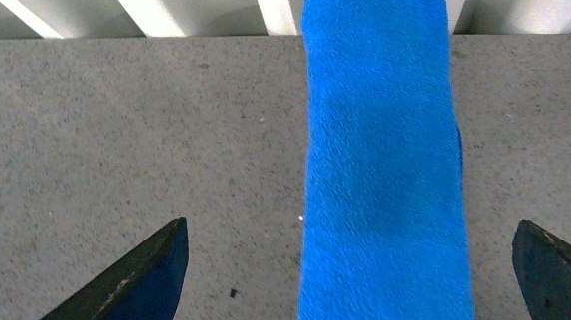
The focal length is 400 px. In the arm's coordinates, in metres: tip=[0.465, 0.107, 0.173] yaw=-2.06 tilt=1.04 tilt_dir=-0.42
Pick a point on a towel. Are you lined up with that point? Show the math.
Towel: pixel (385, 312)
Going straight down, the gripper lands at: (351, 307)
Offset right in the image: about 0.018 m
Offset up in the image: about -0.003 m
Image right, in the arm's axes = (cos(yaw), sin(yaw)) = (cos(-2.06), sin(-2.06)) = (-0.470, -0.883)
Image up, in the arm's axes = (-sin(yaw), cos(yaw)) = (0.883, -0.470)
Move = offset right * image right + offset up * image up = 0.018 * (-0.470, -0.883) + (-0.003) * (0.883, -0.470) = (-0.011, -0.014) m
New position = tip + move = (0.465, 0.107) + (-0.011, -0.014) = (0.454, 0.093) m
Length of the move = sqrt((-0.011)^2 + (-0.014)^2) = 0.018 m
Lined up (within 0.02 m)? 0.018 < 0.02, so yes
